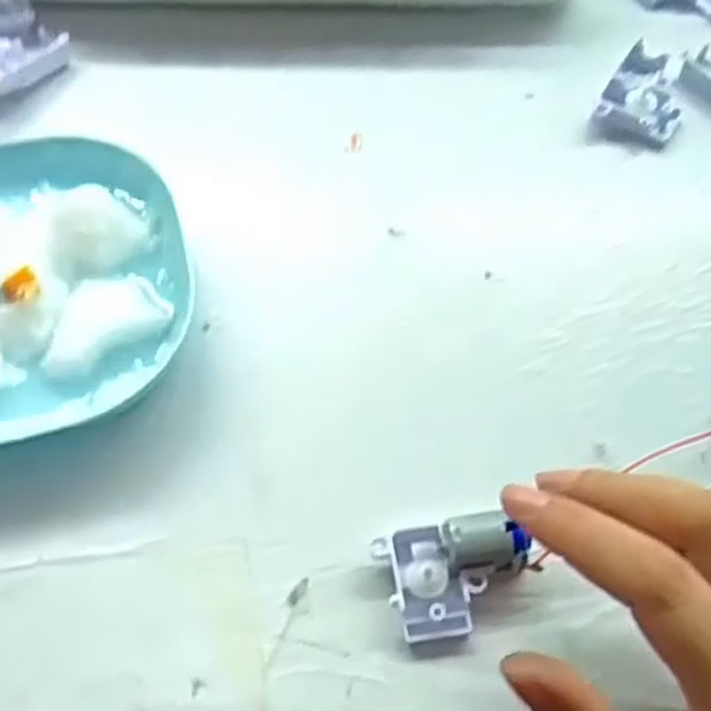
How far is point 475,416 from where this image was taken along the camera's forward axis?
1.075 ft

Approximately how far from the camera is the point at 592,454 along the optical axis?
32.2 cm

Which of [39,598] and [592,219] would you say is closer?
[39,598]

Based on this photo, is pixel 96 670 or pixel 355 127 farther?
pixel 355 127

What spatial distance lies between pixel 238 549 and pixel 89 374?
87 mm

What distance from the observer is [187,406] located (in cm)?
32.5

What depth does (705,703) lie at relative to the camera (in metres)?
0.21

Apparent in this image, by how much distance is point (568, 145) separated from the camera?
39.8cm

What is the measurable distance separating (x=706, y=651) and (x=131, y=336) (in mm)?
224

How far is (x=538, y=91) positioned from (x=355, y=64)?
8.7 cm

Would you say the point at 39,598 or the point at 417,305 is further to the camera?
the point at 417,305

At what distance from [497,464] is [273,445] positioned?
0.08 meters

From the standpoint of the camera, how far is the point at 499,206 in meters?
0.38

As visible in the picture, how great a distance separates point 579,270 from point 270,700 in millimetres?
204

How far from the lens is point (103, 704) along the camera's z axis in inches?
10.79

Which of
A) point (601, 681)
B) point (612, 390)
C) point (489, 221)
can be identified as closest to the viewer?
point (601, 681)

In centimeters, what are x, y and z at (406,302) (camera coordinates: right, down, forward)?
(2.0, -2.1, 35.3)

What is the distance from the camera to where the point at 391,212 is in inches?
14.74

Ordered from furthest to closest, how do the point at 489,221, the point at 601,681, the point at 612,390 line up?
1. the point at 489,221
2. the point at 612,390
3. the point at 601,681

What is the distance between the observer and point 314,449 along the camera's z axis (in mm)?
319

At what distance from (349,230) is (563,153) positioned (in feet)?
0.35

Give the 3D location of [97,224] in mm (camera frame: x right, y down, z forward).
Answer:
(-100, -51, 344)

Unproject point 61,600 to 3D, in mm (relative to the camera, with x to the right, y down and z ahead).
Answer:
(-97, 81, 290)
